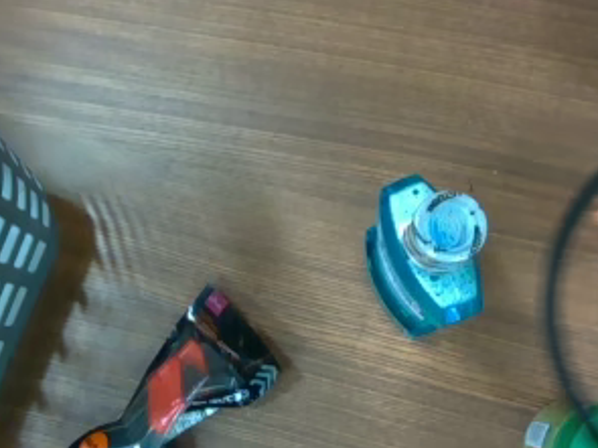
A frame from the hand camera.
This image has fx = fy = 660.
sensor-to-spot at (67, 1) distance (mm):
513
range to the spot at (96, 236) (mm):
467
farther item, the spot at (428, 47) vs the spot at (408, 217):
spot at (428, 47)
